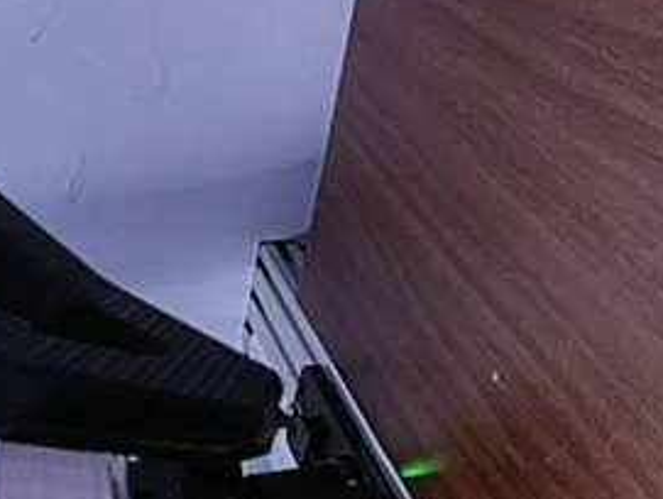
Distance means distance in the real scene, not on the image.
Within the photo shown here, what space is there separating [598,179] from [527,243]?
4.9 centimetres

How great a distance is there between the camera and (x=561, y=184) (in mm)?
311

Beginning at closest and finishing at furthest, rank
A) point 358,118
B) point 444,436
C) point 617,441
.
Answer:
point 617,441 → point 444,436 → point 358,118

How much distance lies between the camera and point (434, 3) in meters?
0.384

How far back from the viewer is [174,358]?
0.100m

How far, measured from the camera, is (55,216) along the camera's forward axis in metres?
0.539

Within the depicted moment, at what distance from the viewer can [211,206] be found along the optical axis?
0.573 m

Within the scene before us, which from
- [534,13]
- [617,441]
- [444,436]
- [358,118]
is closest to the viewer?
[617,441]

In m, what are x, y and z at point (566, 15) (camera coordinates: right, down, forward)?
(0.090, -0.087, 0.299)

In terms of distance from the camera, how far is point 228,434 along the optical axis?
3.67 inches

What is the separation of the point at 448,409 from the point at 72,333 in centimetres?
29.7

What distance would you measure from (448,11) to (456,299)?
0.132 meters

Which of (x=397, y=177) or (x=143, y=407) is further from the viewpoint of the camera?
(x=397, y=177)

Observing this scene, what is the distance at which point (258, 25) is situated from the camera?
19.67 inches

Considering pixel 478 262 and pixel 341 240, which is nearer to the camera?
pixel 478 262

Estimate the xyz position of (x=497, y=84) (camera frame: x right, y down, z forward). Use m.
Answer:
(0.071, -0.069, 0.344)

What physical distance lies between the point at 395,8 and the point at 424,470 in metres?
0.236

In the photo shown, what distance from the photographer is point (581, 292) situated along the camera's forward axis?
0.303m

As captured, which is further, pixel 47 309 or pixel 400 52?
pixel 400 52

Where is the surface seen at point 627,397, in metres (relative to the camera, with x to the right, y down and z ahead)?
(0.106, 0.052, 0.280)

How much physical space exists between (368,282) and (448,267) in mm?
83

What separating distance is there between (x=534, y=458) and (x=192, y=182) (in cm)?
31.8

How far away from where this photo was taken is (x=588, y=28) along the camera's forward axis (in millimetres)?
289
